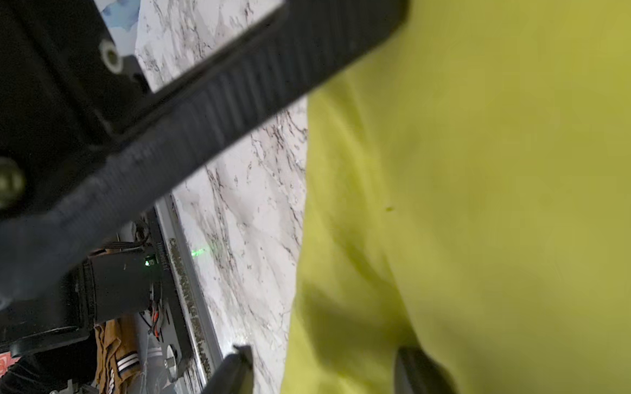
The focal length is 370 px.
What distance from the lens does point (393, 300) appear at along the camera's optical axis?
0.329 feet

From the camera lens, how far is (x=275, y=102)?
2.50 inches

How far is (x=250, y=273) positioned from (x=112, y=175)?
170mm

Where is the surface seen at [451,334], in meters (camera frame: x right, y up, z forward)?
(0.030, -0.028, 0.083)

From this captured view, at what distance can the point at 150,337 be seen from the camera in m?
0.456

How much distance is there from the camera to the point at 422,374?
0.089m

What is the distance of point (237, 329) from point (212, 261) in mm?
51

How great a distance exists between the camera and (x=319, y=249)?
10.7 cm

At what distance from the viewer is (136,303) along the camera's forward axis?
39.4cm

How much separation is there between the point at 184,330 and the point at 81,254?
1.037 feet

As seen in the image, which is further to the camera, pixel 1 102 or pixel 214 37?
pixel 214 37

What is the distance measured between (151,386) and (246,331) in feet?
1.090

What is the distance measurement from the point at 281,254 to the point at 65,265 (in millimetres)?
128

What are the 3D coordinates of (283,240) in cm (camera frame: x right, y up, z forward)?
(-1.6, -2.0, 18.6)

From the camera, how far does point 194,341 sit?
33.0 centimetres

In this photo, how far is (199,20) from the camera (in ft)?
0.837

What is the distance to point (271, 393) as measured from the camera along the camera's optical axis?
22.3 cm

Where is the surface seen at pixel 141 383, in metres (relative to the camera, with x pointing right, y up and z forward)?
(-0.248, -0.245, 0.536)

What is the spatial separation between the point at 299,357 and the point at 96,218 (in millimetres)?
77
